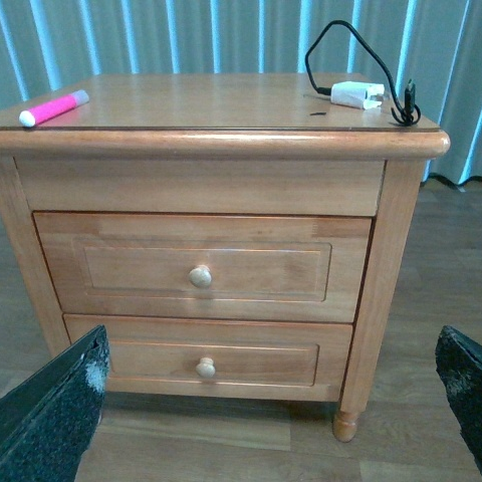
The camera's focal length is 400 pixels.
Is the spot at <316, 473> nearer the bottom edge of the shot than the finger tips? Yes.
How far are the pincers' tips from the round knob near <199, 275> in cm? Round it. About 35 centimetres straight-line.
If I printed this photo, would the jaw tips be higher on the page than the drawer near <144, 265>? No.
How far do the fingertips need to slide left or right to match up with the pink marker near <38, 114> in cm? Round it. Should be 21 centimetres to the left.
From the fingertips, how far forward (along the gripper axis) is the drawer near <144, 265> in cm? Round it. 32 centimetres or so.
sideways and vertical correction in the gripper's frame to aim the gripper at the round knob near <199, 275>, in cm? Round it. Move the gripper 5 centimetres to the left and 18 centimetres down.
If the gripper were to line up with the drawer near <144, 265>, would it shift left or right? left
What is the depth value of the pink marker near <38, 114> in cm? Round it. It's 40 centimetres away.
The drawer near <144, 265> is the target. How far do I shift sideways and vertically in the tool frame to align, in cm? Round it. In the gripper's frame, pointing the fingers straight at the drawer near <144, 265> calls for a shift of 11 centimetres to the left and 19 centimetres down.
